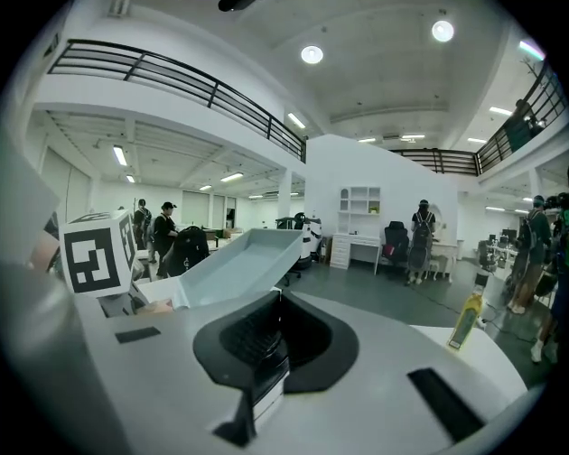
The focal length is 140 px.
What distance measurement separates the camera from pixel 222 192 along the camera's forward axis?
246.24 inches

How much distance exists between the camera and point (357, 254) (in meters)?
3.155

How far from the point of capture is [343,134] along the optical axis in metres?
6.117

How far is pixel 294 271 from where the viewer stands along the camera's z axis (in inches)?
94.90

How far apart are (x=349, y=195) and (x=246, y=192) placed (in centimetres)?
482.8

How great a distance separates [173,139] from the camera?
2.115 m

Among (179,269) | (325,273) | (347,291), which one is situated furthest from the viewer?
(325,273)

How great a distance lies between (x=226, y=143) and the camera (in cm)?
222.4

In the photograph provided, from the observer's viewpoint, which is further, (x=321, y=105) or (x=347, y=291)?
(x=321, y=105)

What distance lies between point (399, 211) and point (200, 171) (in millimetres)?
5566

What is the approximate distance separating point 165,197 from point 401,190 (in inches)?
341.67

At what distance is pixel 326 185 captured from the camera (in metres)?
3.447

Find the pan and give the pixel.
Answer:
(237, 263)

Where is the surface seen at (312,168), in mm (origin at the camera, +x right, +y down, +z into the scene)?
(805, -1726, 3731)

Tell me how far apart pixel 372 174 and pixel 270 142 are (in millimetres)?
2528

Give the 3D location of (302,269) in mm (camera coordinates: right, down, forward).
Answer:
(360, 861, 2704)

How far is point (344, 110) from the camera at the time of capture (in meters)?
4.583

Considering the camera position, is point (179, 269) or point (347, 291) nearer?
point (179, 269)
